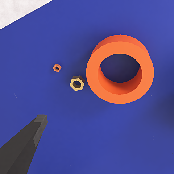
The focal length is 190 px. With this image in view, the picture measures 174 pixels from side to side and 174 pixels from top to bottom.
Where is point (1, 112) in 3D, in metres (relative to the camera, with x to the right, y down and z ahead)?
(-0.190, 0.059, 0.463)

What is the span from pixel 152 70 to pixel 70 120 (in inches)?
8.86

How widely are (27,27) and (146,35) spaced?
0.214 metres

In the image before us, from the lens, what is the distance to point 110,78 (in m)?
0.380

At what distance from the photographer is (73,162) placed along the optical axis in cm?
50.8

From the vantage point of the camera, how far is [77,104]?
0.422 meters

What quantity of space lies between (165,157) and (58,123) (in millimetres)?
272

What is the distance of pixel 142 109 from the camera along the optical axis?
0.402m

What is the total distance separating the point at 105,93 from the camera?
1.124 feet

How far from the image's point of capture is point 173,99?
0.379 metres

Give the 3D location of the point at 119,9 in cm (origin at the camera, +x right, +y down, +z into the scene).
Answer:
(5.5, -13.0, 31.9)

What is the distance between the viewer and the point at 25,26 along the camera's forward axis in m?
0.361

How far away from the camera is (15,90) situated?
0.428 meters

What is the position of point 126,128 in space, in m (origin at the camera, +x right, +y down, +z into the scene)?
(0.091, 0.096, 0.432)

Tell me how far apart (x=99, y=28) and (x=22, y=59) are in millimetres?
163

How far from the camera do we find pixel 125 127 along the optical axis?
43.1 centimetres
